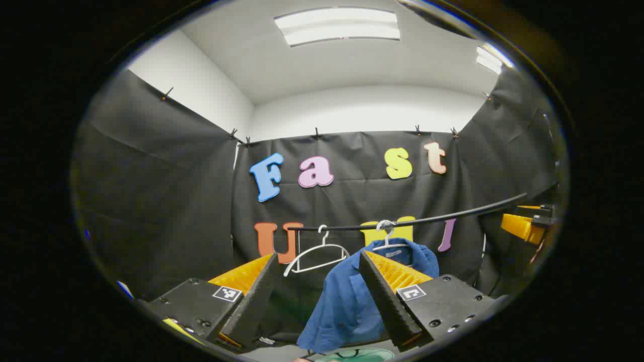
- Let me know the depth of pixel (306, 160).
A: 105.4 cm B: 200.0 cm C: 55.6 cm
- A
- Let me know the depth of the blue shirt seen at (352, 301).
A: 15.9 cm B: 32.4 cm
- B
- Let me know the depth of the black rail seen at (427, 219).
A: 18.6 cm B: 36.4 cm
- B
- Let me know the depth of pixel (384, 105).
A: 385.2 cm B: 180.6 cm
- B
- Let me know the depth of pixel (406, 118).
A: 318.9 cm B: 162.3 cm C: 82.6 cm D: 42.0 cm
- B
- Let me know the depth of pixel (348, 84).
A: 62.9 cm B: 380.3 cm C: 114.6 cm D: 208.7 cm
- D
